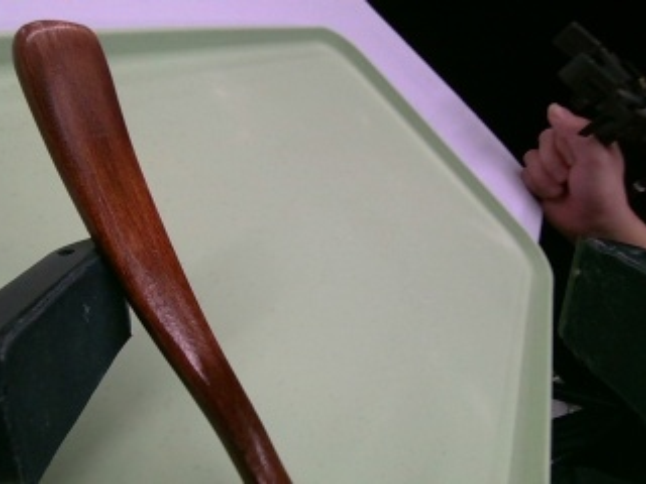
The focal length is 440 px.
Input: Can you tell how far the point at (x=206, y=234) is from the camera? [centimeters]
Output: 16.7
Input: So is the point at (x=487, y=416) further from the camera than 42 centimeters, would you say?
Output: Nope.
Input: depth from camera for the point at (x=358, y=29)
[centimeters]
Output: 45.4
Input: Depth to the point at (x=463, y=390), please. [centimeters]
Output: 21.3
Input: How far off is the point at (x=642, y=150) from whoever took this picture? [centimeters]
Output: 46.4
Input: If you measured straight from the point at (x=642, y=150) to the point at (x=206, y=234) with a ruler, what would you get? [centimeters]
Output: 48.5
